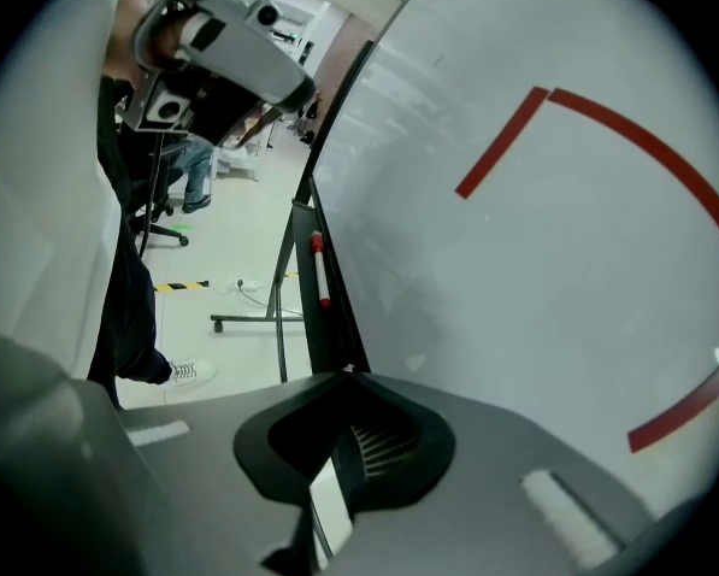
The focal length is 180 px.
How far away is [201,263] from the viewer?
85.5cm

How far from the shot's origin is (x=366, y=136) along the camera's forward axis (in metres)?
0.18

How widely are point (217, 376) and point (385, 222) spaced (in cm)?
93.2

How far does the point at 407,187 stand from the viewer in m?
0.12

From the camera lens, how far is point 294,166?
200.5 cm

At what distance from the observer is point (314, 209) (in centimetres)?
28.6

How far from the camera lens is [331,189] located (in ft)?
0.81

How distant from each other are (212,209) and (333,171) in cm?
145.1

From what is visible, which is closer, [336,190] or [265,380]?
[336,190]

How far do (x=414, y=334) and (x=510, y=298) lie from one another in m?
0.06

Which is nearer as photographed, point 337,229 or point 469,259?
point 469,259

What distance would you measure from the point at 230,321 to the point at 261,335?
170mm

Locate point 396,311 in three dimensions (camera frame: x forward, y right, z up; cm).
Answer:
(12.7, 2.6, -1.7)

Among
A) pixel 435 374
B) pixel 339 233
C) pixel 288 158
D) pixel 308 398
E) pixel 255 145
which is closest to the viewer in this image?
pixel 308 398

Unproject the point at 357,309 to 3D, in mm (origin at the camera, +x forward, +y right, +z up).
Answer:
(169, -2, -20)

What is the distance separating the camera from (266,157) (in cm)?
189.8

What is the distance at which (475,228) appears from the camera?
0.08 meters

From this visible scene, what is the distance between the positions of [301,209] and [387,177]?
0.557ft

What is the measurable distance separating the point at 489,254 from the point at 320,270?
0.528 ft

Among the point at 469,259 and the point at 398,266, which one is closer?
the point at 469,259

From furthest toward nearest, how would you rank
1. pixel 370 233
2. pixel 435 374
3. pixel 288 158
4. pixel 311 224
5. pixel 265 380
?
pixel 288 158 → pixel 265 380 → pixel 311 224 → pixel 370 233 → pixel 435 374

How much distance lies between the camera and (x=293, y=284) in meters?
1.11

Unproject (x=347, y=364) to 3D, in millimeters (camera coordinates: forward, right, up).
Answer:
(153, -10, -67)
